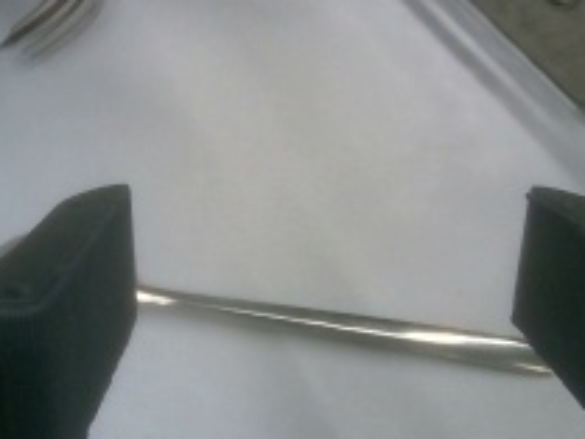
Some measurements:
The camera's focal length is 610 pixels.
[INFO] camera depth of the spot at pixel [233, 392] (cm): 18.2
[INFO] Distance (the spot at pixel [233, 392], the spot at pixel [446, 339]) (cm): 6.6
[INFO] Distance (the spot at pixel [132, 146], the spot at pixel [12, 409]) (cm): 17.1
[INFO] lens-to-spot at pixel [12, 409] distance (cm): 6.7
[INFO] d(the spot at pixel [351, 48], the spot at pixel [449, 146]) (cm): 6.3
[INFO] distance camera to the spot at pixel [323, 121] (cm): 23.6
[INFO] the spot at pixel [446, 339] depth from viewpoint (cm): 19.0
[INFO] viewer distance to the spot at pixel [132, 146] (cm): 22.9
